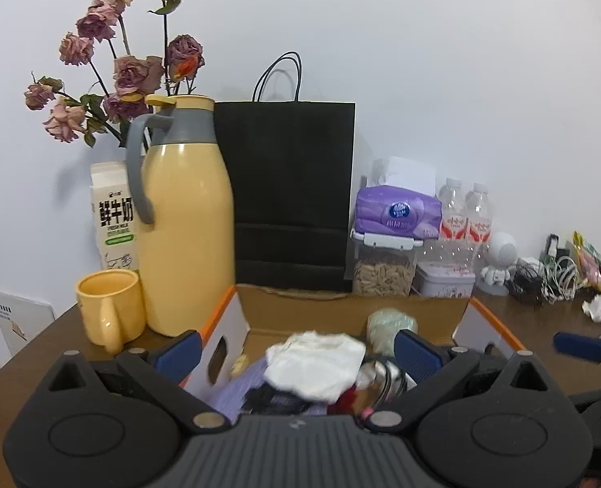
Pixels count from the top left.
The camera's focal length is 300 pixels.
Query: Given 9 inches, is pixel 384,268 nearer the camera than that? Yes or no?
Result: no
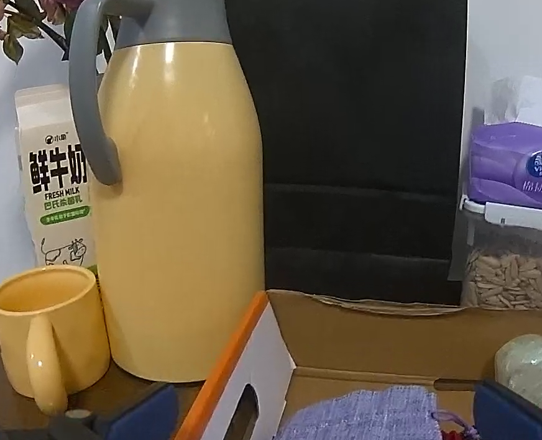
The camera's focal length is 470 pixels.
Query: Given 28 inches, is pixel 51,266 nearer the camera than that? Yes or no?
Result: yes
